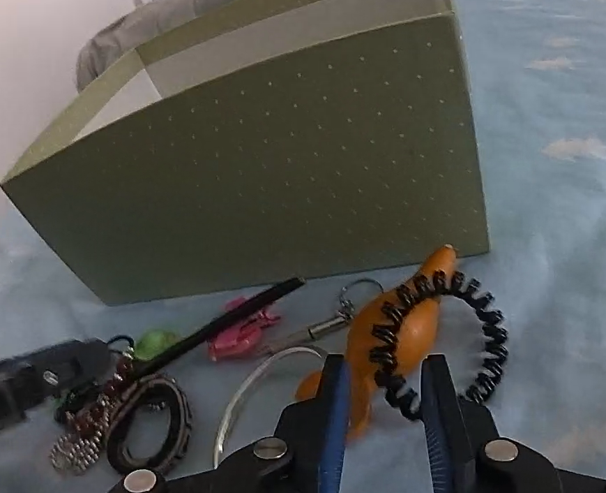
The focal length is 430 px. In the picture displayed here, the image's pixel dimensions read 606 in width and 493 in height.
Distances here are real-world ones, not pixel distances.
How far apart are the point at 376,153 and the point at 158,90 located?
261 mm

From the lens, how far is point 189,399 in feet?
0.584

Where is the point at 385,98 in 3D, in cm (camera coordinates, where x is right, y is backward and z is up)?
(2.5, -13.1, 4.8)

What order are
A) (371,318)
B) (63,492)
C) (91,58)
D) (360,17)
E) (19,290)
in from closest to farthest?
1. (371,318)
2. (63,492)
3. (360,17)
4. (19,290)
5. (91,58)

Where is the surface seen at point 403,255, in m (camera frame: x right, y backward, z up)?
(0.043, -0.181, -0.004)

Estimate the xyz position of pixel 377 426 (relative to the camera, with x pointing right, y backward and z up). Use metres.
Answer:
(0.024, -0.138, -0.062)

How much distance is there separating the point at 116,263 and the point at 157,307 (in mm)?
34

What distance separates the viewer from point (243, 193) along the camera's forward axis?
0.559 feet

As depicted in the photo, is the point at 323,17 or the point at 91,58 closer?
the point at 323,17

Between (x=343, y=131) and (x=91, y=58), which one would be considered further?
(x=91, y=58)

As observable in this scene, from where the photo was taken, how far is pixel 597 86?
0.222 metres

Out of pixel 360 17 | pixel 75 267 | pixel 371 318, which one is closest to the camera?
pixel 371 318

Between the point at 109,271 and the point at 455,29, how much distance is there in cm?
21.1

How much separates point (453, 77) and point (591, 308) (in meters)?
0.098

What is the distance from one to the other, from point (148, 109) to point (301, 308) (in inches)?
4.22

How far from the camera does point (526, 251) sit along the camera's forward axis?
16.4 centimetres

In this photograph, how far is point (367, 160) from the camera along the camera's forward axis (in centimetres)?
14.9

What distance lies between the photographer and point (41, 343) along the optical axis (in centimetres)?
26.7

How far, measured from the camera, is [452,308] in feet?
0.522

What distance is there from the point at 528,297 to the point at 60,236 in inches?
9.25

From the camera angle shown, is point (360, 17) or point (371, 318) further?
point (360, 17)

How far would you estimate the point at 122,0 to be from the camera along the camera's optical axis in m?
1.423

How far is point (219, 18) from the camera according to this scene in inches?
11.00
